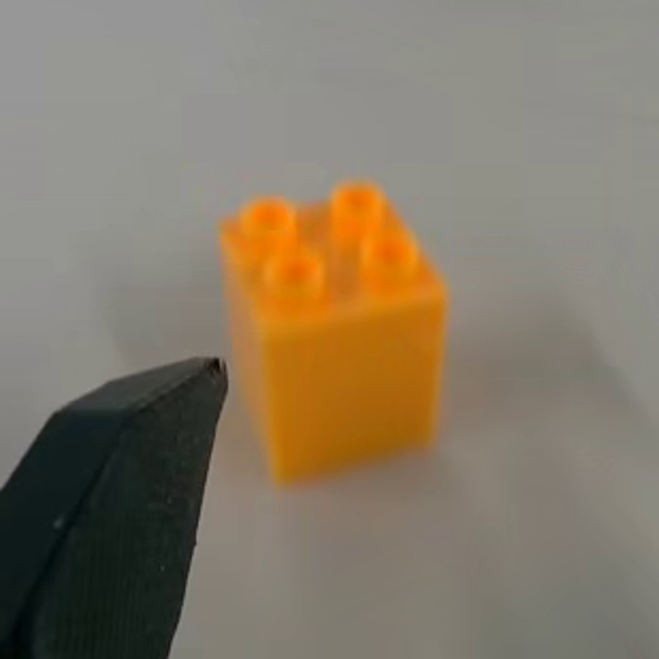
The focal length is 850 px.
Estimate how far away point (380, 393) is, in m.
0.156
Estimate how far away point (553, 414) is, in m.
0.175
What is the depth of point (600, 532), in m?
0.153
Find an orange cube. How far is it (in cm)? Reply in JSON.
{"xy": [333, 288], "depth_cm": 14.7}
